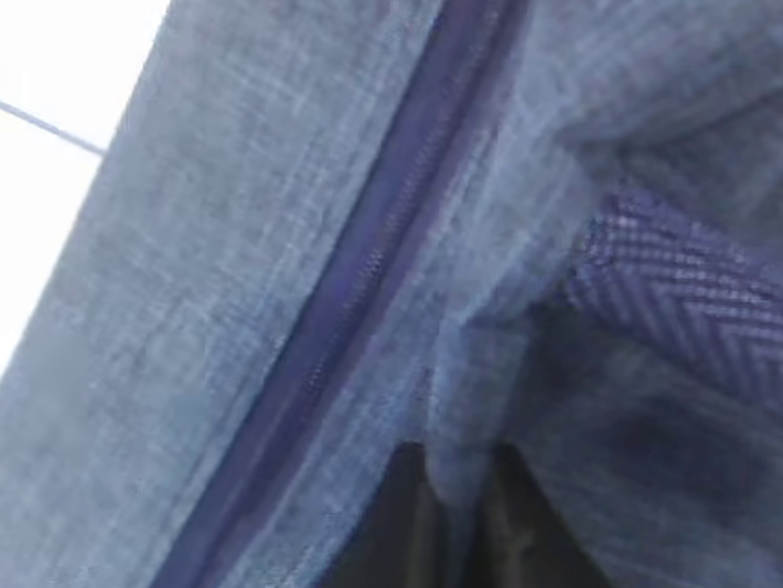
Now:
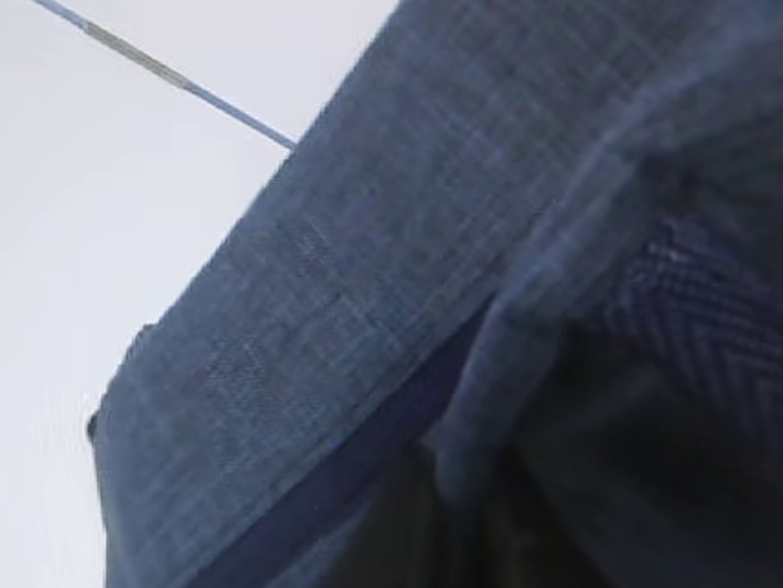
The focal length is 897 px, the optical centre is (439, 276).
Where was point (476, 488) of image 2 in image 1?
on the gripper
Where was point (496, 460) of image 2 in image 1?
on the gripper
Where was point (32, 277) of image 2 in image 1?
out of view
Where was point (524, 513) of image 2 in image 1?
on the gripper
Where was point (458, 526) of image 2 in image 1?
on the gripper
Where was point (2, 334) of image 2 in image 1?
out of view
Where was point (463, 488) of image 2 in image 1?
on the gripper
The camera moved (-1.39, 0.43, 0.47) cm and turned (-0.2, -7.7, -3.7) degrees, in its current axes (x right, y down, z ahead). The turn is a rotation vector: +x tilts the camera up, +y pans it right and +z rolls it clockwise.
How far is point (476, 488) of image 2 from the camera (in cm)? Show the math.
Match in image 1: it moves with the camera, so can't triangulate
Estimated depth ≈ 10.3 cm
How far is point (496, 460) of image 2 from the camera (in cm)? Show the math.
Match in image 1: it moves with the camera, so can't triangulate
Estimated depth ≈ 10.9 cm
